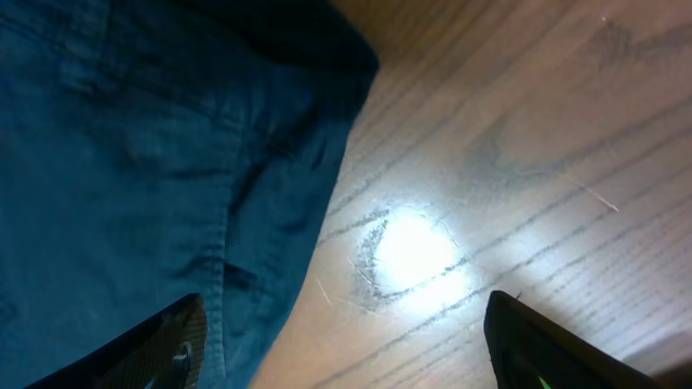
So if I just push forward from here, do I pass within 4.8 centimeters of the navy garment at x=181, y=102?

no

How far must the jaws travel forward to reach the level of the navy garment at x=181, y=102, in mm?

101 millimeters ahead.

